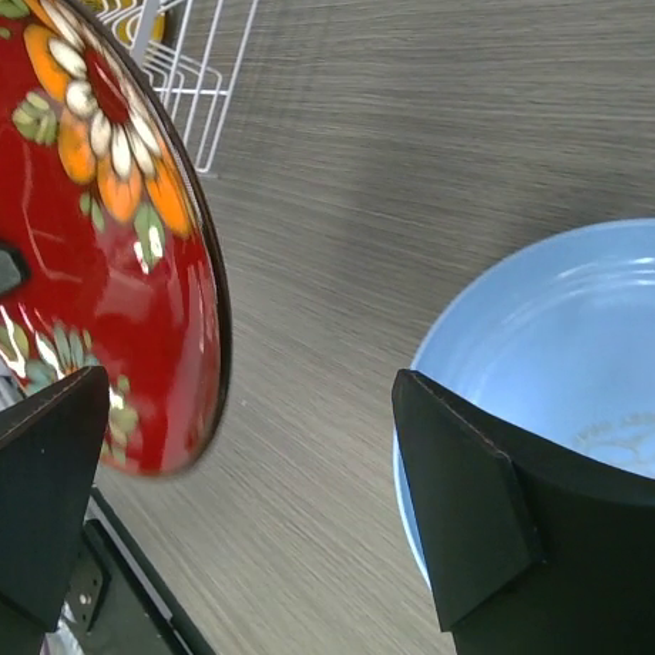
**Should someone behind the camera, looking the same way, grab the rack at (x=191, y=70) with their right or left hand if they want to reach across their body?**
right

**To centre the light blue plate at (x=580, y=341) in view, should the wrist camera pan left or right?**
right

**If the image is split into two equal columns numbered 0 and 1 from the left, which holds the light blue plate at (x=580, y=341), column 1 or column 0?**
column 1

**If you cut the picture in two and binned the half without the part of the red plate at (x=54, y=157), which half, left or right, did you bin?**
right

